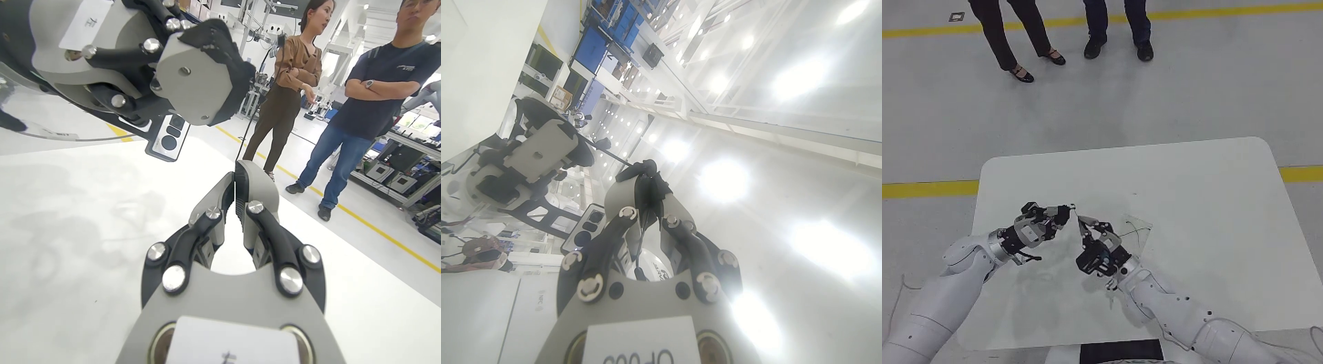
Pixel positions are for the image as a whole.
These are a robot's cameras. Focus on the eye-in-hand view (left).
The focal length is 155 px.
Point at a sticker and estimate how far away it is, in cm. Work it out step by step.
Pixel: (234, 345)
Opposite edges: (171, 340), (296, 340)
Span in the image = 296 - 171 = 125 px
Actual span ≈ 3.6 cm
Depth = focal length * actual span / span in the image = 155 * 3.6 / 125 = 4.5 cm
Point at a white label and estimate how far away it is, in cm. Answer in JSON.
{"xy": [84, 26], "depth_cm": 9.0}
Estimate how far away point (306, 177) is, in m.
1.696
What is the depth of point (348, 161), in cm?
136.9
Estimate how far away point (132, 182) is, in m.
0.310
